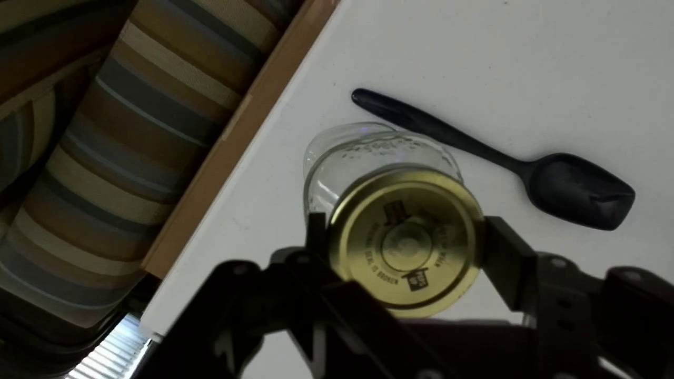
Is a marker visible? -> No
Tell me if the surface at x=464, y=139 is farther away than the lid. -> Yes
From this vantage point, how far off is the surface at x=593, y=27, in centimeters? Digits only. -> 31.7
